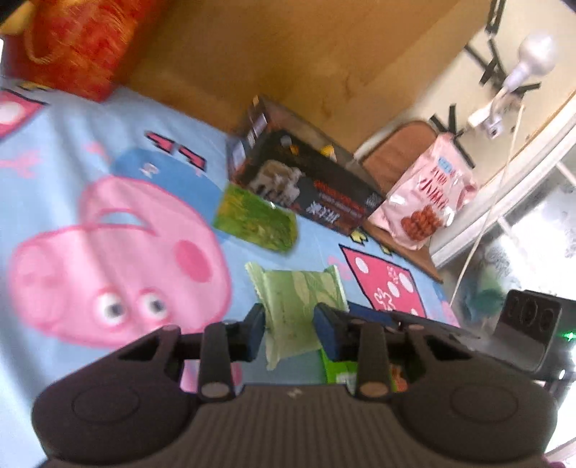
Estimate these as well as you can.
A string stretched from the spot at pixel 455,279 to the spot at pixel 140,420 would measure 32.0 in.
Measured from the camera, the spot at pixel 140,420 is 1.7 in away.
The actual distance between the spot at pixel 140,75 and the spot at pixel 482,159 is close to 29.5 in.
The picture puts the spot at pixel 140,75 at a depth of 10.8 in.
